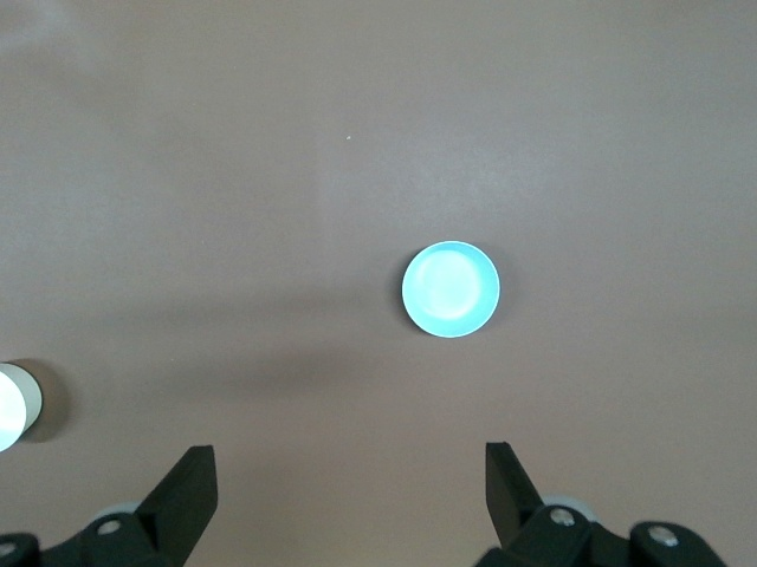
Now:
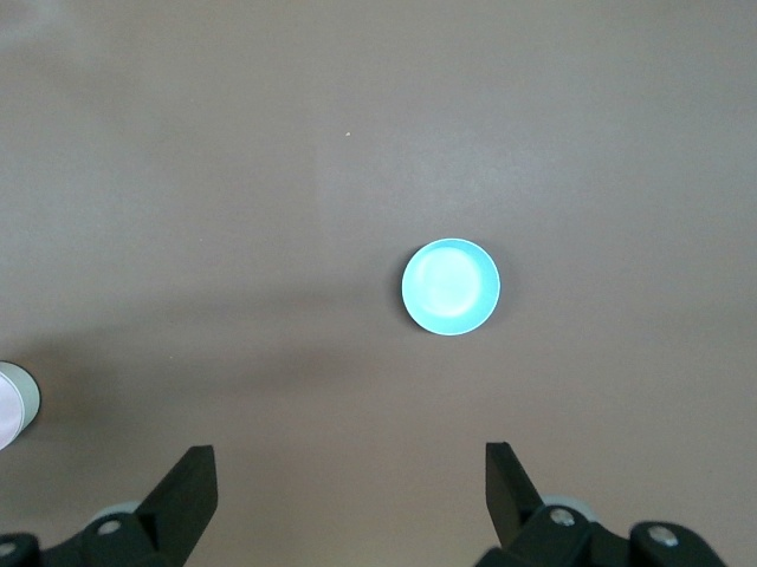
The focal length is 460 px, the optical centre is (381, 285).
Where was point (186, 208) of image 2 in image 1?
[188, 211]
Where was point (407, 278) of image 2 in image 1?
[407, 280]
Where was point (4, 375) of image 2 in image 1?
[7, 376]
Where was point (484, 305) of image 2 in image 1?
[484, 307]
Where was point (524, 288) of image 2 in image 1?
[524, 291]
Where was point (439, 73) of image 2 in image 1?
[439, 77]
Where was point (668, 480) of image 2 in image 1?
[668, 481]
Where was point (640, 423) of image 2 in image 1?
[640, 425]
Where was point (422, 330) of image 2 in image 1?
[423, 332]
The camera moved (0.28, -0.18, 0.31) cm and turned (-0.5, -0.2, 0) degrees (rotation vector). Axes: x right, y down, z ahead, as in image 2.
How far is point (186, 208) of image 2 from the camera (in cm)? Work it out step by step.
Same point in image 1: (188, 211)
Lens distortion: small
Without the rotation = (188, 211) rotated by (0.5, 0.2, 0) degrees = (190, 207)
Shift in x = 190 − 186 = 4 px, too small to triangulate
Estimated depth ≈ 58.9 cm
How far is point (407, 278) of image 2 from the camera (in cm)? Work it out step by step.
Same point in image 1: (407, 280)
Lens distortion: small
Without the rotation = (407, 280) rotated by (0.5, 0.2, 0) degrees = (409, 276)
Shift in x = 409 − 407 = 2 px, too small to triangulate
Estimated depth ≈ 58.2 cm
